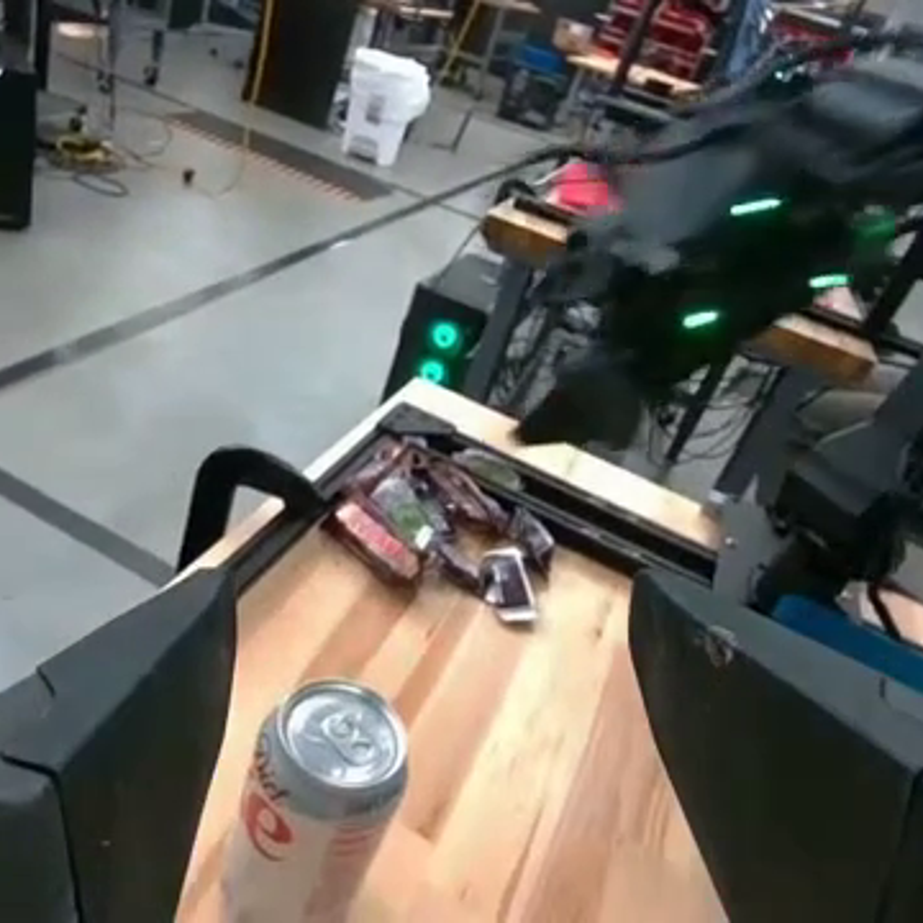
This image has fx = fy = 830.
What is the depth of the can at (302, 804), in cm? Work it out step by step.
Actual span ≈ 5.9 cm
Endpoints: (243, 788), (384, 826)
Span in the image = √((384 - 243)² + (826 - 788)²) = 146 px
Depth = focal length · actual span / span in the image = 830 · 5.9 / 146 = 33.5 cm
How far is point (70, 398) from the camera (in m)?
2.324
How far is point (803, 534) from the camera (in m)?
0.652
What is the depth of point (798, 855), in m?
0.074
